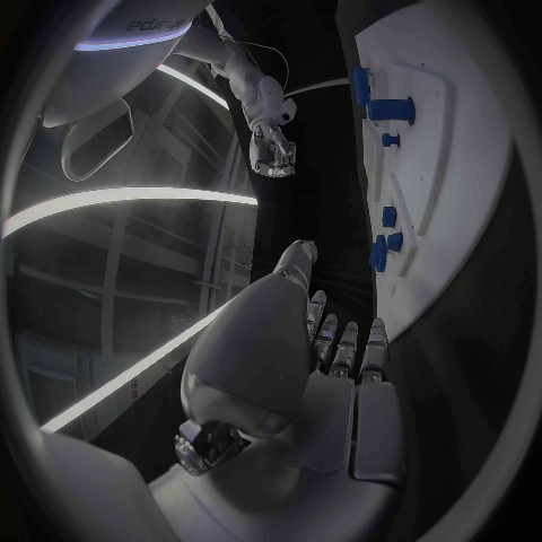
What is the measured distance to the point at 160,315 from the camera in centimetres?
188.0

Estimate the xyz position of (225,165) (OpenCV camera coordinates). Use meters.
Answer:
(-1.097, -1.929, 3.112)

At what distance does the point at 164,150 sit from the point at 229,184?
61.59 inches

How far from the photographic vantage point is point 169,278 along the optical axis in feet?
6.44

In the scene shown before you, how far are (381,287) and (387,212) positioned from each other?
0.13 m

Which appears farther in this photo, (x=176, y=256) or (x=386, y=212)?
(x=176, y=256)

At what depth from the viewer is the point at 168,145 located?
1.95 metres

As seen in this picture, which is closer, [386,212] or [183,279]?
[386,212]

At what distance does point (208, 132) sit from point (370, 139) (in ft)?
11.83

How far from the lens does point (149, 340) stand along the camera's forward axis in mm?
1718

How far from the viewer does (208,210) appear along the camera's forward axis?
2.52 meters

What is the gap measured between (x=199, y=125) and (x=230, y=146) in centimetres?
93.8

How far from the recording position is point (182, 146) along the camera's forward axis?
2.18m

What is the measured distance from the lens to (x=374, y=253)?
0.760ft

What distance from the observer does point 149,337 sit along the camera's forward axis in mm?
1726

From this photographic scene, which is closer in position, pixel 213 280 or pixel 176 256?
pixel 176 256

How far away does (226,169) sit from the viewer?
309.8cm

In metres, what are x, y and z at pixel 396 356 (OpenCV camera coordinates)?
(0.148, 0.081, 0.140)

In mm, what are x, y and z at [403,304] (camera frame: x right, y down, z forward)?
(141, 29, 132)

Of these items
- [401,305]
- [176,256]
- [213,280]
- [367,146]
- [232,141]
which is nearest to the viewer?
[401,305]

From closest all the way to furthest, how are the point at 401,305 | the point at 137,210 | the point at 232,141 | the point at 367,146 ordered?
the point at 401,305
the point at 367,146
the point at 137,210
the point at 232,141

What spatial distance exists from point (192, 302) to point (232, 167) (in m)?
2.53

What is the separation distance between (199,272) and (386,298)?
8.610ft
